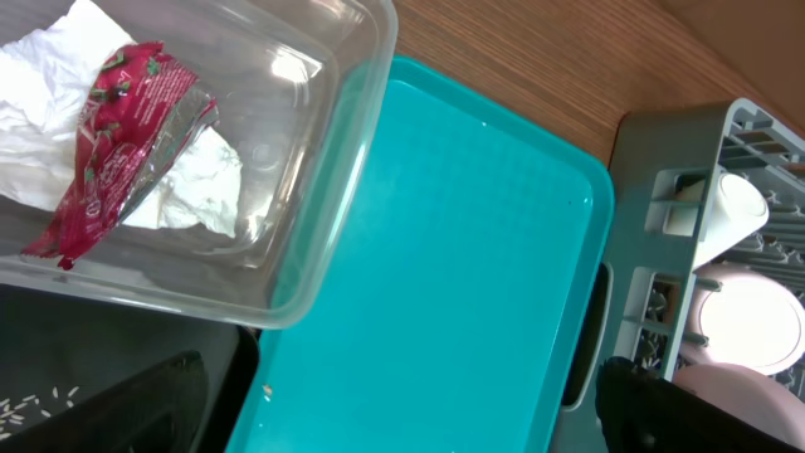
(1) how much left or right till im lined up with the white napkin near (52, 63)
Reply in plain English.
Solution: The off-center distance of the white napkin near (52, 63) from the gripper centerline is 18.8 cm to the left.
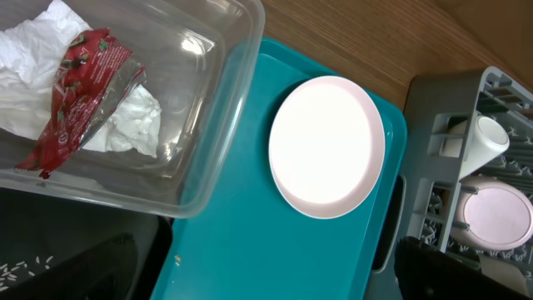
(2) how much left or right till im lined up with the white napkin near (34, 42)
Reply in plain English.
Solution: The off-center distance of the white napkin near (34, 42) from the gripper centerline is 18.8 cm to the left.
